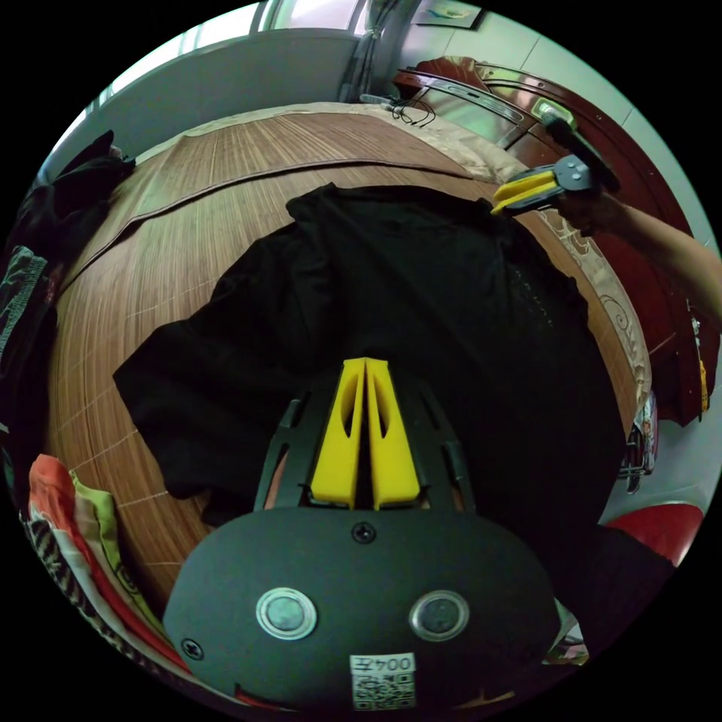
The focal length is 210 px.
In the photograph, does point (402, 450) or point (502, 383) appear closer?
point (402, 450)

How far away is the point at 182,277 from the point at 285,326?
0.140 m

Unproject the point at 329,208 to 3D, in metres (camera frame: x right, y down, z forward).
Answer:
(-0.040, -0.188, 0.209)

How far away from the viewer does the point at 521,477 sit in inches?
6.07

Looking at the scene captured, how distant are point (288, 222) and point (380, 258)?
118 mm

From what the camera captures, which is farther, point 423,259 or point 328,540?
point 423,259

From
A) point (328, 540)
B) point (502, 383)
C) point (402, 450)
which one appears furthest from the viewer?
point (502, 383)

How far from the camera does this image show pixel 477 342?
7.67 inches

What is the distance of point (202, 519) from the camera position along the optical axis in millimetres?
106

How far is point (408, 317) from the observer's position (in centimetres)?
18.9

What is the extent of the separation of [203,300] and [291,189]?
0.201 meters

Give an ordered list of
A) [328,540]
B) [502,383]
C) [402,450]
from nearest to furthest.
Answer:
[328,540] → [402,450] → [502,383]

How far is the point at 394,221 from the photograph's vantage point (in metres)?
0.228

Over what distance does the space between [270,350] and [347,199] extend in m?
0.223

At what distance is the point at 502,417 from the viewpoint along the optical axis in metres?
0.169

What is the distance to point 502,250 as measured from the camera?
0.258 meters

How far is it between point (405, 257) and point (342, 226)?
8.0cm

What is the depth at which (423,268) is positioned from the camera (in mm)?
210

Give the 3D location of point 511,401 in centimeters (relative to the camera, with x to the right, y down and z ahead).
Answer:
(14.6, 3.3, 17.7)

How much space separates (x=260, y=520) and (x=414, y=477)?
0.050m

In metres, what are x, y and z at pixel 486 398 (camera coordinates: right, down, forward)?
(0.112, 0.029, 0.172)

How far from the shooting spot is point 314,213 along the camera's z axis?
0.673 feet

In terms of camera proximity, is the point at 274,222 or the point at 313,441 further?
the point at 274,222
